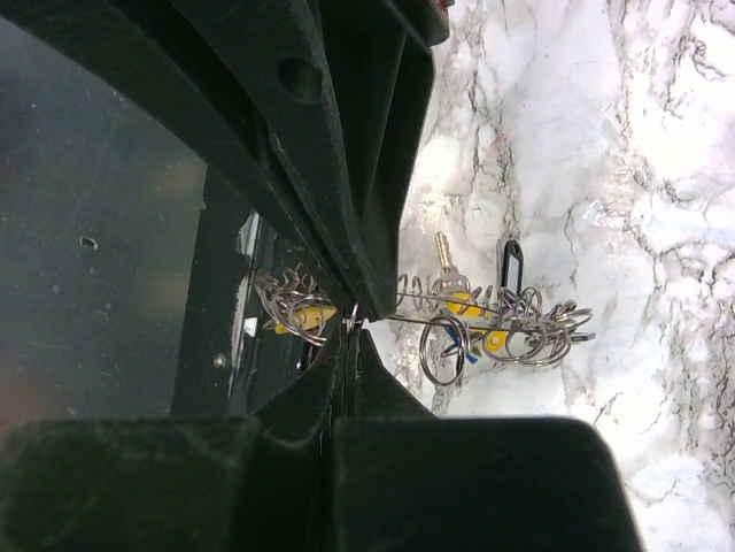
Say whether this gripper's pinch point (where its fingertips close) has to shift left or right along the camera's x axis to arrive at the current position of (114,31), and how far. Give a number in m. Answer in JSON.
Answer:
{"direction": "left", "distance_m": 0.036}

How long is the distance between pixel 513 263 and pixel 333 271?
214mm

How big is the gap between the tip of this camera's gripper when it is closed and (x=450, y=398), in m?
0.197

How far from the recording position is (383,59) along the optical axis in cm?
11.3

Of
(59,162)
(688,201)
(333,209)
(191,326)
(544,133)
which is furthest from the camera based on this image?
(59,162)

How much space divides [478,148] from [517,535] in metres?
0.319

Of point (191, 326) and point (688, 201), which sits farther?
point (191, 326)

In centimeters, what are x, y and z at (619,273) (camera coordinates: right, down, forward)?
(16.0, -0.3, 28.8)

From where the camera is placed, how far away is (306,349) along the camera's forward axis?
0.368 meters

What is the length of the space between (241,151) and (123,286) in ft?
1.302

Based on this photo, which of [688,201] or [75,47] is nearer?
[75,47]

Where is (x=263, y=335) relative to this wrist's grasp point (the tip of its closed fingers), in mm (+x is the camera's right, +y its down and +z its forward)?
(-84, 28, 230)

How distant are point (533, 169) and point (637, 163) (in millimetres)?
63

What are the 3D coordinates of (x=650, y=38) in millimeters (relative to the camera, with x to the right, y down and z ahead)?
(179, -153, 285)

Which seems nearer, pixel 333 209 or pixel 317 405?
pixel 317 405

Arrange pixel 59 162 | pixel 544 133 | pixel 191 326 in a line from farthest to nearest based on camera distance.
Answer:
pixel 59 162, pixel 191 326, pixel 544 133

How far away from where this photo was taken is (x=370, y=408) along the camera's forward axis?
83 mm

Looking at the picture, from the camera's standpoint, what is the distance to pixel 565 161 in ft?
0.986

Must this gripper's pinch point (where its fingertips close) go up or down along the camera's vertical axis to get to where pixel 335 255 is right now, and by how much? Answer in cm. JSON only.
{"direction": "up", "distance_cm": 2.6}

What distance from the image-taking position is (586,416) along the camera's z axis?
292 mm

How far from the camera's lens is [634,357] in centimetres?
28.4

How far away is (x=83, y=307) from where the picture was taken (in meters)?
0.450

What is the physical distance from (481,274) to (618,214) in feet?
0.311

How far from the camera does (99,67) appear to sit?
8.1 centimetres

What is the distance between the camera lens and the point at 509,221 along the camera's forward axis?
31.2 cm

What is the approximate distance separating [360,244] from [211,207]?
315mm

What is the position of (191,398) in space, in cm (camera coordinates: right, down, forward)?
(-16.0, 10.7, 40.0)
